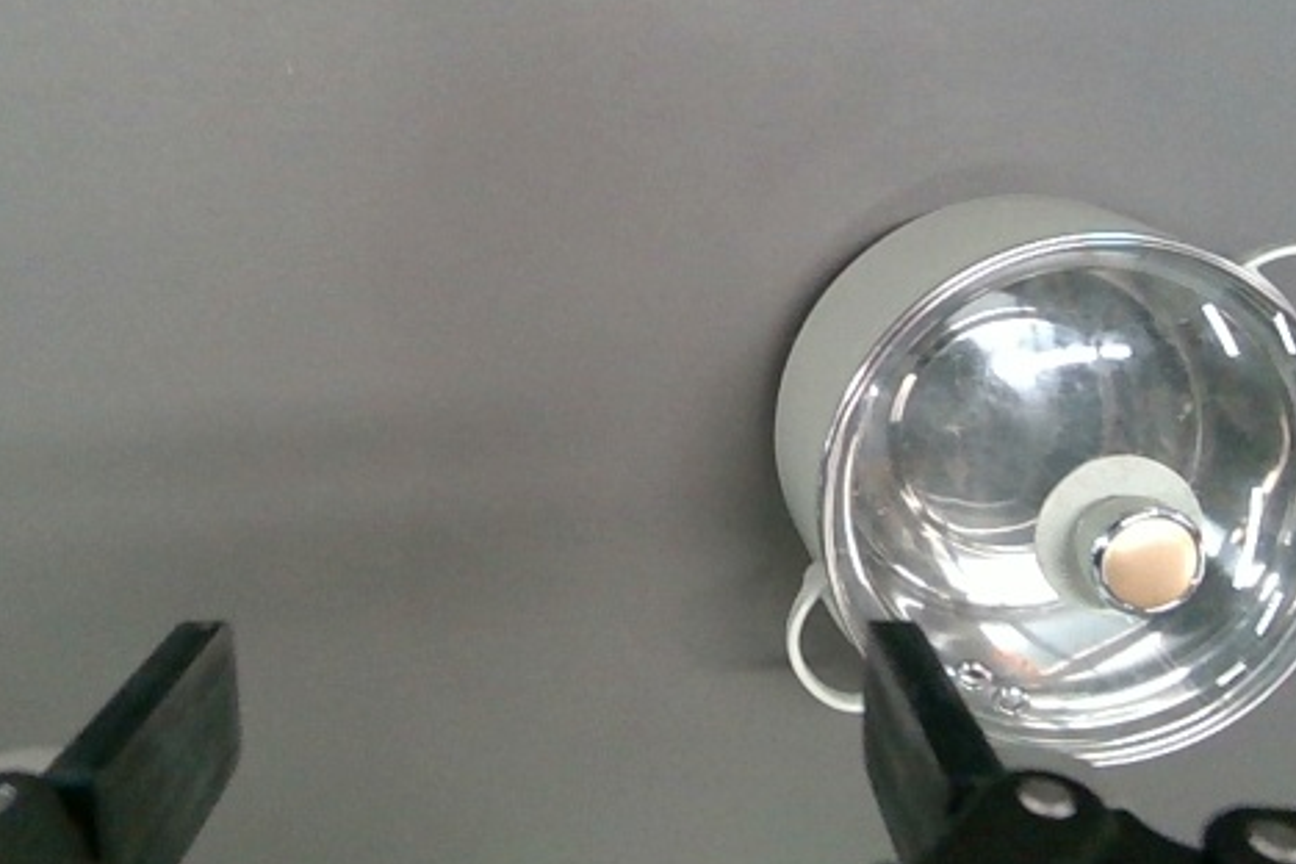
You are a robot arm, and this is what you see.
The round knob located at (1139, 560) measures 41 millimetres across.
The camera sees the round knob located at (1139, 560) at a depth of 420 millimetres.
